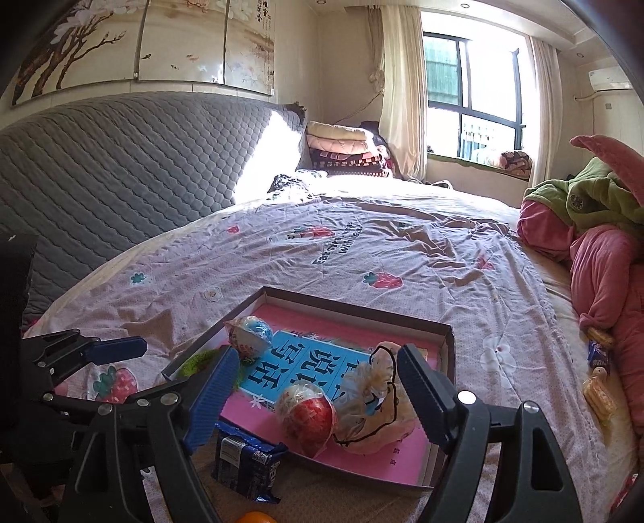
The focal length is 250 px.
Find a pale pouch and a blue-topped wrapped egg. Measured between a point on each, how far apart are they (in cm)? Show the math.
Pale pouch: pixel (374, 386), depth ≈ 22.4 cm
Blue-topped wrapped egg: pixel (248, 334), depth ≈ 27.2 cm
Difference in the image plane ≈ 14.1 cm
Depth difference = 27.2 − 22.4 = 4.8 cm
Total distance = √(difference in the image plane² + depth difference²) = √(14.1² + 4.8²) = 14.9 cm
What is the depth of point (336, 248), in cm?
57.6
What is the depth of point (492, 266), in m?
0.490
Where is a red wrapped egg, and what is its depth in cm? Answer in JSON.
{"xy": [308, 419], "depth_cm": 17.7}
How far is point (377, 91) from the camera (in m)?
2.016
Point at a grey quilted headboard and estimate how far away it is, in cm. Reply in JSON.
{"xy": [120, 169], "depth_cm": 53.2}
